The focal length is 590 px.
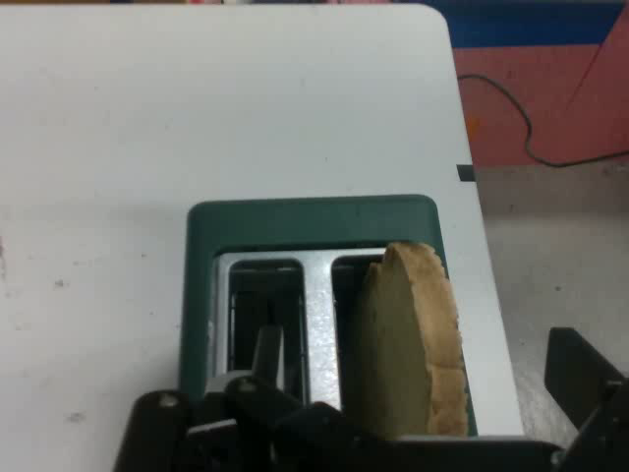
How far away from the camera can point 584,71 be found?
0.931 m

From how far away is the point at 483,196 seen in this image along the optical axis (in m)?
1.131

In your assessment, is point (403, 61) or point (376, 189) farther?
point (403, 61)

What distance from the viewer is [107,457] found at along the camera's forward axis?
38.7 cm

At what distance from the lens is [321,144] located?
520mm

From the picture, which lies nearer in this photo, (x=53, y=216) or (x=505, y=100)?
(x=53, y=216)

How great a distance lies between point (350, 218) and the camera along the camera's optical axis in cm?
28.6

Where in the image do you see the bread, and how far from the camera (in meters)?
[408,335], 0.225 meters

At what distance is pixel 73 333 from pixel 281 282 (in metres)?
0.210

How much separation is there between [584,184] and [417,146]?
758 mm

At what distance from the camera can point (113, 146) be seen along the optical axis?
0.514 metres

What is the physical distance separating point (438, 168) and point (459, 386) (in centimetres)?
33.0

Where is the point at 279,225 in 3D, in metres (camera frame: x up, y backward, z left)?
(0.005, -0.284, 0.017)

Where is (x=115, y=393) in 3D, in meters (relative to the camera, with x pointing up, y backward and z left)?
(-0.108, -0.408, 0.136)

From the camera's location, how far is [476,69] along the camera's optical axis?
918 mm

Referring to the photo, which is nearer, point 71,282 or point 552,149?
point 71,282

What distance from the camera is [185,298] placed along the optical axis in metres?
0.276

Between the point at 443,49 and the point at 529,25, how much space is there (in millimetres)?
336
